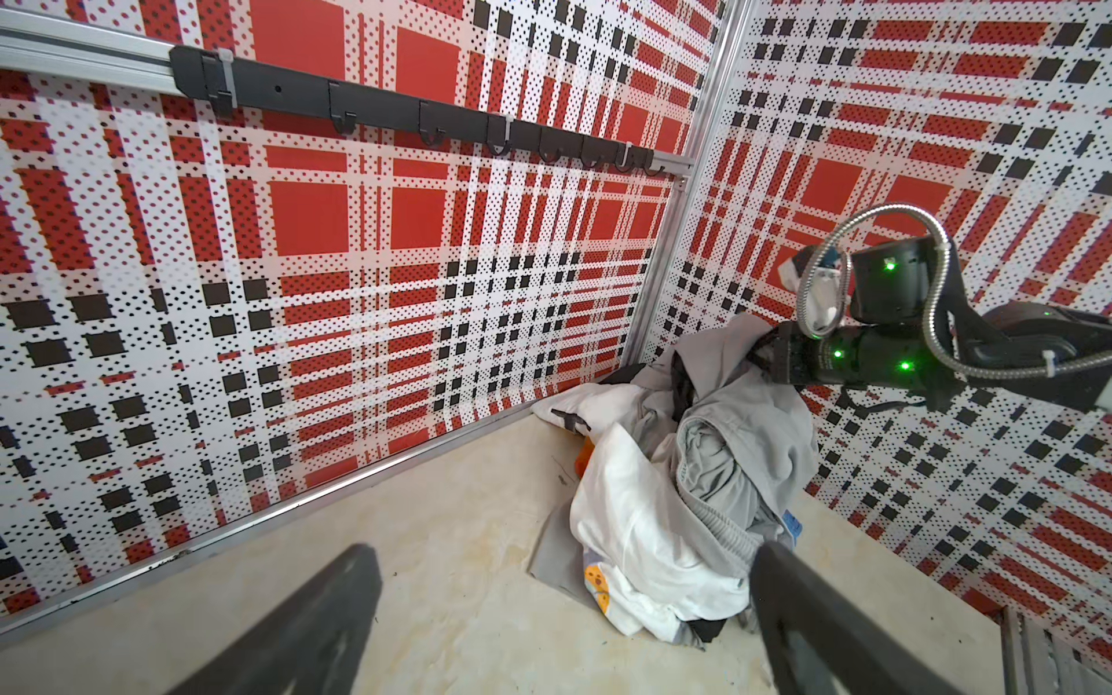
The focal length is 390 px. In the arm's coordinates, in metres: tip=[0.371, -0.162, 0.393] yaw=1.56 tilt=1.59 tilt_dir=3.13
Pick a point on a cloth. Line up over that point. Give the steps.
Cloth: at (666, 589)
Going straight down, the gripper lands: below the image
Error right in the image ≈ 0.162 m
Error up in the image ≈ 0.212 m
Image right, in the arm's axes = (cos(yaw), sin(yaw)) = (cos(1.56), sin(1.56)) = (0.011, 1.000)
Image up, in the arm's axes = (-sin(yaw), cos(yaw)) = (-1.000, 0.011)
Move = error right × image right + error up × image up = 0.162 × (0.011, 1.000) + 0.212 × (-1.000, 0.011) = (-0.210, 0.164) m
Target = tip + move = (0.371, -0.162) + (-0.210, 0.164) = (0.161, 0.002) m
Distance to move = √((-0.210)² + 0.164²) = 0.266 m
Lined up already (within 0.02 m)? 0.266 ≥ 0.02, so no
